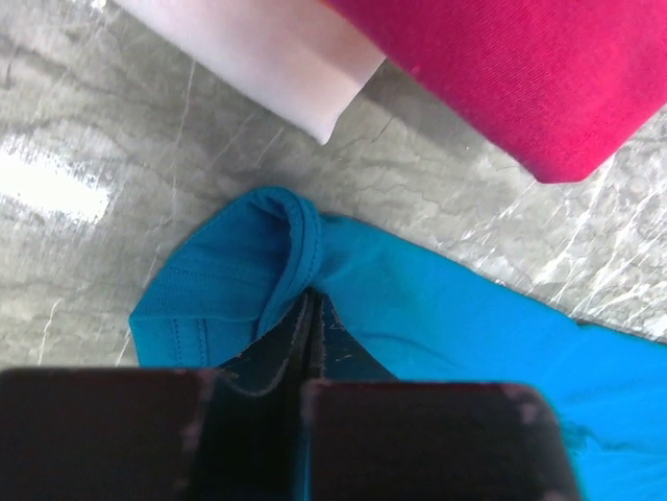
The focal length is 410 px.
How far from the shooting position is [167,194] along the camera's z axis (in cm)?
12.1

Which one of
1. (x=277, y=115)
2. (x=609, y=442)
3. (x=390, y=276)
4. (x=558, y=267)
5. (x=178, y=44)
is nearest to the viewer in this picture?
(x=178, y=44)

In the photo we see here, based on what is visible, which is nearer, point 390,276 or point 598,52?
point 598,52

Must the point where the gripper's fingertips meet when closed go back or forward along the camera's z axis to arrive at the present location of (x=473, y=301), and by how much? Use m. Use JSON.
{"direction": "forward", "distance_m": 0.029}

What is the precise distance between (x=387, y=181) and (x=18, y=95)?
0.352 feet

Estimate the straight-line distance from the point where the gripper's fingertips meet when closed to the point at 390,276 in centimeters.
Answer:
3.0

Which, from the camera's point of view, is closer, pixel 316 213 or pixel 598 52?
pixel 598 52

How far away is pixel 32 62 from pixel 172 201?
4.7 centimetres

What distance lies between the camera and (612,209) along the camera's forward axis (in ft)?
0.62

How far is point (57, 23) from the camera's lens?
9.7cm

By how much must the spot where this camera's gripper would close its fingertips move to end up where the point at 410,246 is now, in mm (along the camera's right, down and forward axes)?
(36, -20, 7)

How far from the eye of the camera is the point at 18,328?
124 millimetres

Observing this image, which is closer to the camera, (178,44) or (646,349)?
(178,44)

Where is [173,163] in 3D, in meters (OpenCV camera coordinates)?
(-0.046, -0.026, 0.118)

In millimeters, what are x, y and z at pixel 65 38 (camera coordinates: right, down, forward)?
(-65, -52, 98)

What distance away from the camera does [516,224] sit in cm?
17.2

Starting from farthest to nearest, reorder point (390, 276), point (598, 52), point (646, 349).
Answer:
point (646, 349)
point (390, 276)
point (598, 52)

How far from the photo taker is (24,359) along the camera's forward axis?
12.8 cm

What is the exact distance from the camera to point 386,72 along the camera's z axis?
0.417ft

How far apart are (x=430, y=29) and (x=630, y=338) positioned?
24.2 centimetres

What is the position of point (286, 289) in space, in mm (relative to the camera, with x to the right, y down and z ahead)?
(-15, 12, 136)

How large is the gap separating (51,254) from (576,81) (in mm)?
138

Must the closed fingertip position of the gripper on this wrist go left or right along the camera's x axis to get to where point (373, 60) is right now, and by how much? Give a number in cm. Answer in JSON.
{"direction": "right", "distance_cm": 1.7}

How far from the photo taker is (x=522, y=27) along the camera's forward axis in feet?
0.23

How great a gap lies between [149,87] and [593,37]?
0.10 metres

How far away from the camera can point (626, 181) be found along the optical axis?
18.3cm

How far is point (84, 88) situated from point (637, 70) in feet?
0.41
